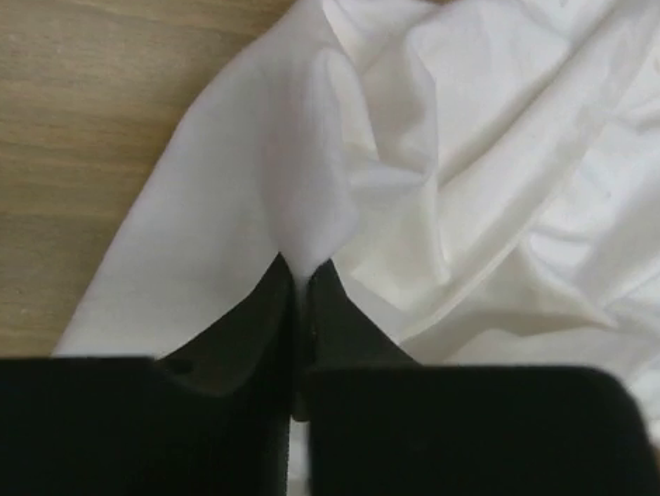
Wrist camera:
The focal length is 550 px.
Tell me which way, left or right, the TCP should go for the white cloth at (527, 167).
Answer:
The answer is right.
How much does the wrist need to advance for the fingertips to be even with the white cloth? Roughly is fine.
Answer:
The white cloth: 6 centimeters.
